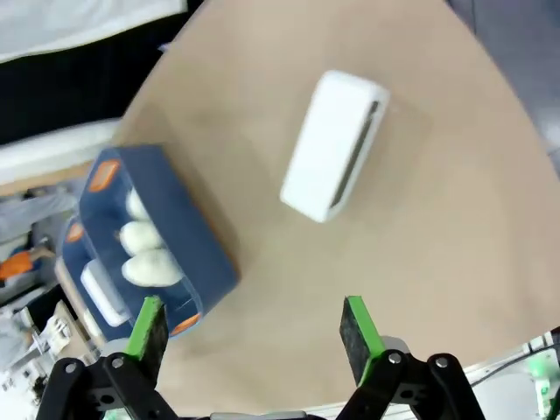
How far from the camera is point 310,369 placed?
43.9 centimetres

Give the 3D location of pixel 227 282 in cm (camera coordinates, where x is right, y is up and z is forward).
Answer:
(-7.2, -9.1, 42.2)

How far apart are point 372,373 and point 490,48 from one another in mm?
1098

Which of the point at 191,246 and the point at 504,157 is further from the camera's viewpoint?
the point at 191,246

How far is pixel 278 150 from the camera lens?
36.7 cm

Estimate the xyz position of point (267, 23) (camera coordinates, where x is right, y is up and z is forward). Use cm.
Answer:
(-1.6, 22.8, 32.6)

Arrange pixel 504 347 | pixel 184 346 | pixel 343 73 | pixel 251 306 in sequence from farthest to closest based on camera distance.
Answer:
pixel 184 346
pixel 251 306
pixel 504 347
pixel 343 73

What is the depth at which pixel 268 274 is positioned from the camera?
42.4cm

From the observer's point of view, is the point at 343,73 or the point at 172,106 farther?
the point at 172,106

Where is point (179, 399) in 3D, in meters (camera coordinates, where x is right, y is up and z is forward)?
(-0.260, -0.472, 0.690)

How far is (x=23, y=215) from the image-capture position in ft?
6.798

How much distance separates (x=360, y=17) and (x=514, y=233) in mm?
274

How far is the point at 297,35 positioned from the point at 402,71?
0.123 metres

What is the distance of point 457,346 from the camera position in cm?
31.7

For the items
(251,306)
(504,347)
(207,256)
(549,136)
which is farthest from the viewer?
(549,136)

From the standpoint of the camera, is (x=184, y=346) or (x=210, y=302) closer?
(x=210, y=302)

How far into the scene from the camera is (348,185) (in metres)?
0.318

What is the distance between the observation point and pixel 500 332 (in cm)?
28.7

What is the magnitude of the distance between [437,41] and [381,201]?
0.178 meters

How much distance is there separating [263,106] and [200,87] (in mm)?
106

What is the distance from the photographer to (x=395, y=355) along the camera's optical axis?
0.311 feet

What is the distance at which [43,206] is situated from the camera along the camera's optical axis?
7.408 feet

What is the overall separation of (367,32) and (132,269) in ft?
1.416
